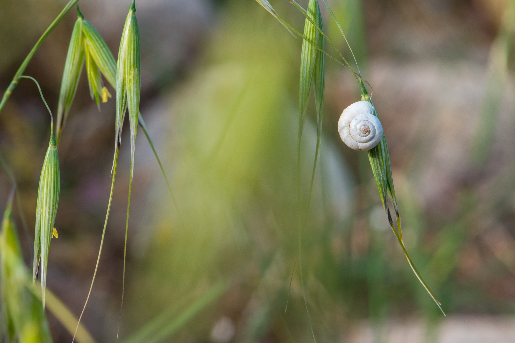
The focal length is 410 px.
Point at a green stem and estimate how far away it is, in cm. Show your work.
Location: (43, 101)
Opposite edges: (30, 76), (53, 136)
Size in pixels = √((53 - 30)² + (136 - 76)²) = 64 px
Real size ≈ 1.4 cm
Distance = focal length · real size / size in pixels = 410 · 1.4 / 64 = 9.0 cm
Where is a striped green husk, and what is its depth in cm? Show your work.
Location: (386, 188)
Opposite edges: (360, 81), (444, 313)
Size in pixels = √((444 - 360)² + (313 - 81)²) = 247 px
Real size ≈ 5.6 cm
Distance = focal length · real size / size in pixels = 410 · 5.6 / 247 = 9.3 cm
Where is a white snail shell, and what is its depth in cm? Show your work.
Location: (360, 126)
Opposite edges: (354, 103), (366, 149)
Size in pixels = √((366 - 354)² + (149 - 103)²) = 48 px
Real size ≈ 1.1 cm
Distance = focal length · real size / size in pixels = 410 · 1.1 / 48 = 9.4 cm
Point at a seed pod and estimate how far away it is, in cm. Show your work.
Location: (46, 211)
Opposite edges: (43, 308), (52, 132)
Size in pixels = √((52 - 43)² + (308 - 132)²) = 176 px
Real size ≈ 4.2 cm
Distance = focal length · real size / size in pixels = 410 · 4.2 / 176 = 9.8 cm
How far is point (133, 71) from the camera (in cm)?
9.3
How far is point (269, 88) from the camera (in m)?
0.121
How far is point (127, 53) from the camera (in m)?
0.093
